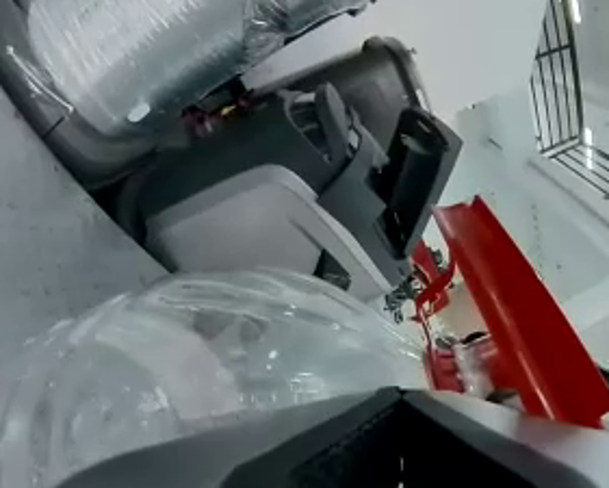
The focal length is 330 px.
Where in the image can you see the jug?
[150,380]

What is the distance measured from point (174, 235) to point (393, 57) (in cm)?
109.9

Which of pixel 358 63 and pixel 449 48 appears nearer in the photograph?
pixel 358 63

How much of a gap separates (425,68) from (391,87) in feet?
3.055

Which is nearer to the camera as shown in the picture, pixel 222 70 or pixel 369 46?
pixel 222 70

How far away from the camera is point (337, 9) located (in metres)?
0.648

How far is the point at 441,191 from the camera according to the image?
696 mm

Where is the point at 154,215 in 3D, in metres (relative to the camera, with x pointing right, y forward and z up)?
(-0.350, 0.781, 0.064)

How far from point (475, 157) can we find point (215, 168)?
546.7 centimetres

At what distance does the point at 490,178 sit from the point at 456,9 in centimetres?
439.3

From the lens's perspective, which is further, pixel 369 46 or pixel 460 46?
pixel 460 46

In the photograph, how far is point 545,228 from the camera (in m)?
4.221

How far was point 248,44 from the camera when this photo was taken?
62.4 cm

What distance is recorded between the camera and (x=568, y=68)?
10.384ft

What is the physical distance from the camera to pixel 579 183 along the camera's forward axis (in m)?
2.975

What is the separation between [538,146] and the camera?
3.765 meters

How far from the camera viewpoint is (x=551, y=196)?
10.609 ft

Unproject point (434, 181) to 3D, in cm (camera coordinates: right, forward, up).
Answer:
(28.3, 68.5, 14.3)
